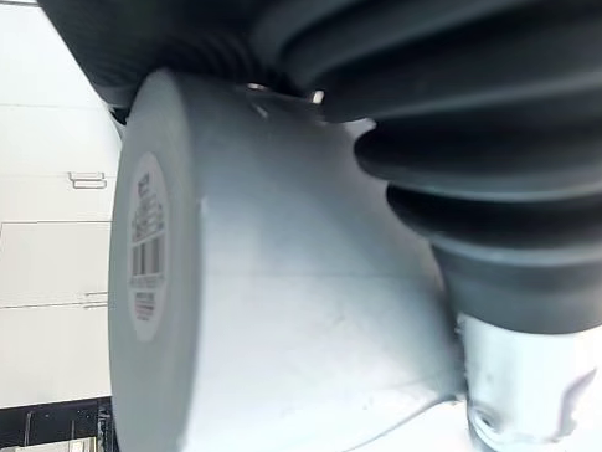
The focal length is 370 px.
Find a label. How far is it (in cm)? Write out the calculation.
Location: (147, 257)
Edges: (145, 340), (150, 153)
Size in pixels = √((150 - 145)² + (340 - 153)²) = 187 px
Real size ≈ 4.0 cm
Depth = focal length · real size / size in pixels = 370 · 4.0 / 187 = 7.9 cm
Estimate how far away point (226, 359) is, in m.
0.06
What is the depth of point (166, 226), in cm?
7.1
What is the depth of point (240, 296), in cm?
6.2
